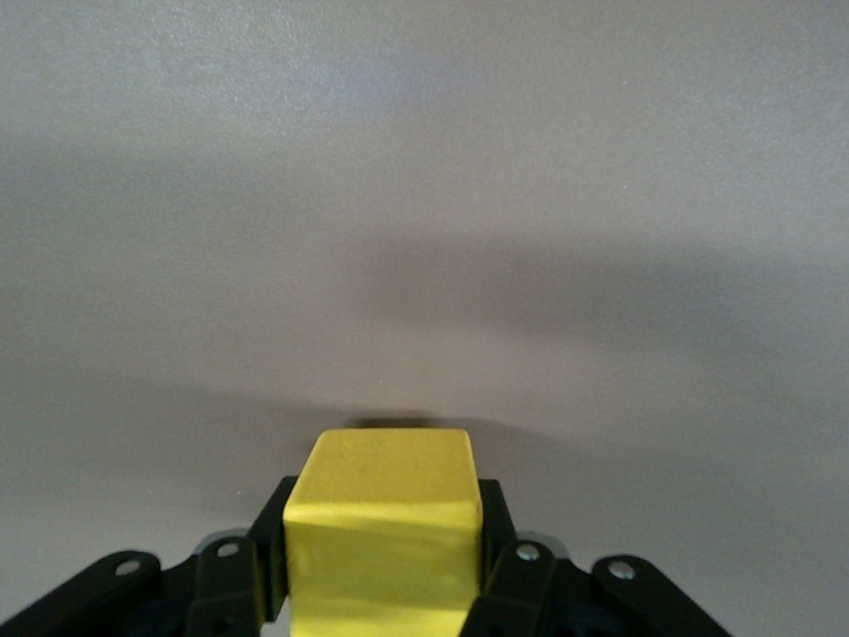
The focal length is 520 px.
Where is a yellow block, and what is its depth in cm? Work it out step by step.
Location: (385, 511)
Endpoints: (285, 532), (479, 532)
Apparent size = 479 − 285 = 194 px
Actual size ≈ 4.8 cm
Distance from the camera = focal length × actual size ÷ apparent size = 520 × 4.8 ÷ 194 = 12.9 cm
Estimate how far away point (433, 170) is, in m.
0.16
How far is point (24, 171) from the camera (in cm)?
16.0
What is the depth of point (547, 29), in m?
0.14
